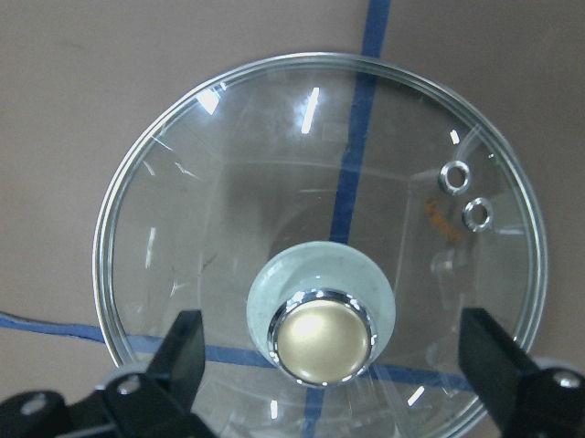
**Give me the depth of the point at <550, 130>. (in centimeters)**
21.5 centimeters.

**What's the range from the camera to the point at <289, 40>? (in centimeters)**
20.8 centimeters.

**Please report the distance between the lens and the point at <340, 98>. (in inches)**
8.4 inches.

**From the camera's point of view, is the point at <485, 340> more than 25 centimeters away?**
Nope.

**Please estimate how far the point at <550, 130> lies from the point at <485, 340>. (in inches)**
5.6 inches.

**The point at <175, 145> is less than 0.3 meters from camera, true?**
Yep.

